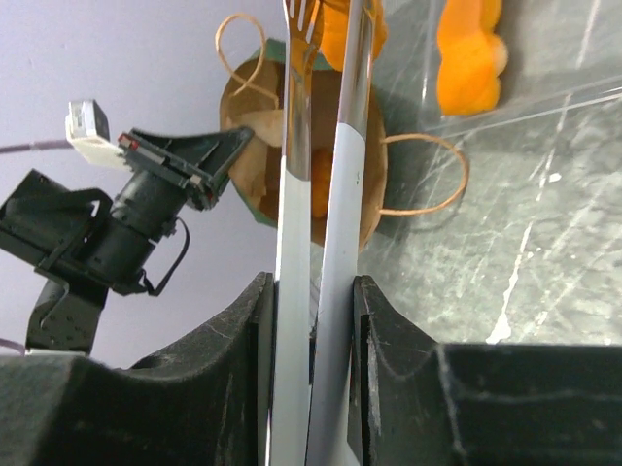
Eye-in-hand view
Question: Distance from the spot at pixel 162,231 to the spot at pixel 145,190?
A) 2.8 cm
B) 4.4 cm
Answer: B

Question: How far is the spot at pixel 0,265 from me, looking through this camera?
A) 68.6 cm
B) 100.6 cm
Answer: A

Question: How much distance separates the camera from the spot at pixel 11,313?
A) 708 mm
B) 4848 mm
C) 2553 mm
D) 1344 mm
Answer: A

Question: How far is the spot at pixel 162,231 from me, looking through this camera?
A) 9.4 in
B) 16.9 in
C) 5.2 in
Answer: B

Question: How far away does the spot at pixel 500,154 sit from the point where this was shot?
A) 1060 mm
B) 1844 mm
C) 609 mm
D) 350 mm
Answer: D

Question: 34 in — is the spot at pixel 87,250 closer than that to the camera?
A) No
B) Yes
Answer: B

